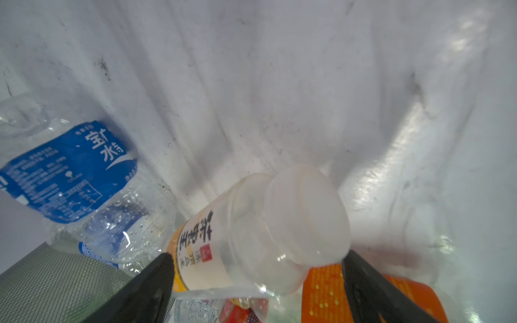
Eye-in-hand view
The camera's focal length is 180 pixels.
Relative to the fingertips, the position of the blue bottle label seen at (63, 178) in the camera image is higher.
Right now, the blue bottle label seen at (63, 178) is 0.122 metres from the gripper tips.
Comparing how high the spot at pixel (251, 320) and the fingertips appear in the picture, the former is lower.
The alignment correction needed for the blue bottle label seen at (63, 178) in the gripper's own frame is 0.115 metres to the left and 0.027 metres up.
